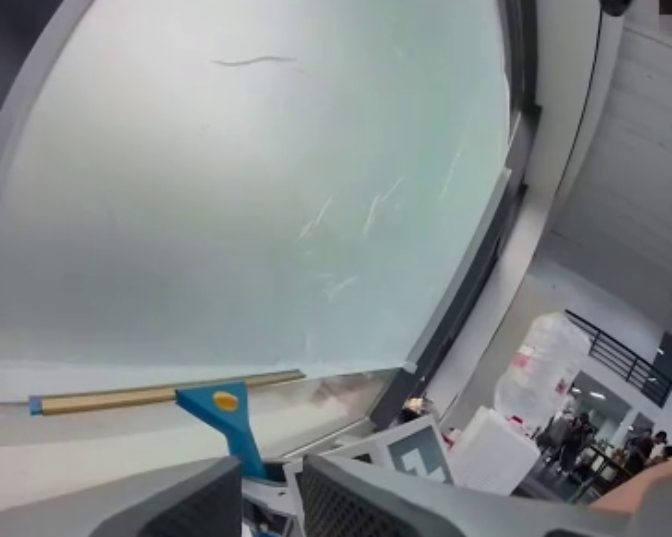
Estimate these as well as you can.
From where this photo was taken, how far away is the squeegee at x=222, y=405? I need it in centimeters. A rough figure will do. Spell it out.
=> Twenty-three centimetres.
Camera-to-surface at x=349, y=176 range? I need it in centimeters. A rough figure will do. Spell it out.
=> Forty-four centimetres.
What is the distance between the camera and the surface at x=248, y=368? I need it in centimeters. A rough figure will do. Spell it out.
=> Forty-one centimetres.
